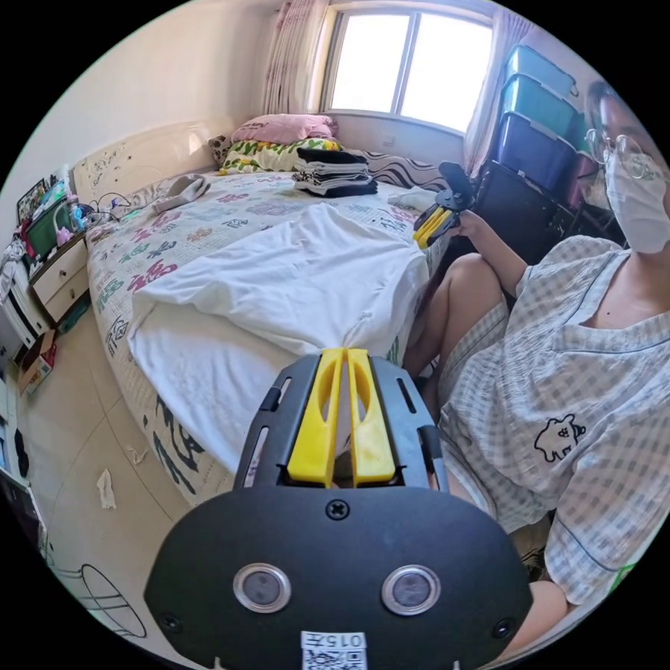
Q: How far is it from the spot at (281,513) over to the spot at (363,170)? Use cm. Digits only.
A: 105.1
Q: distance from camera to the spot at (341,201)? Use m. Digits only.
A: 0.689
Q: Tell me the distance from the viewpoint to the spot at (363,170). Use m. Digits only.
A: 0.750
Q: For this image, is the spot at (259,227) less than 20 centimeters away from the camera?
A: no
